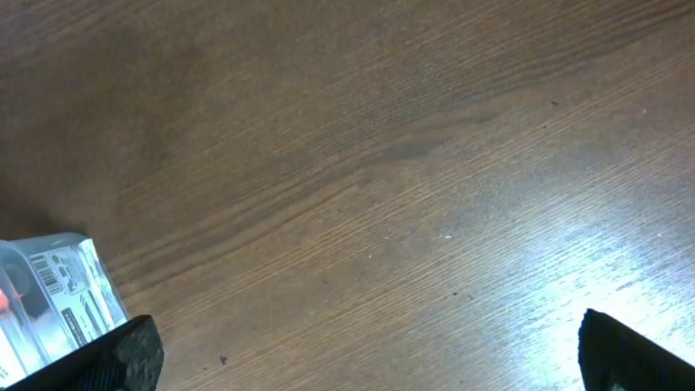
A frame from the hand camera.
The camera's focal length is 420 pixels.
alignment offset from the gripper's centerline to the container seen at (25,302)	15.4 cm left / 5.8 cm down
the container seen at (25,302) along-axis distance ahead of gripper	8.1 cm
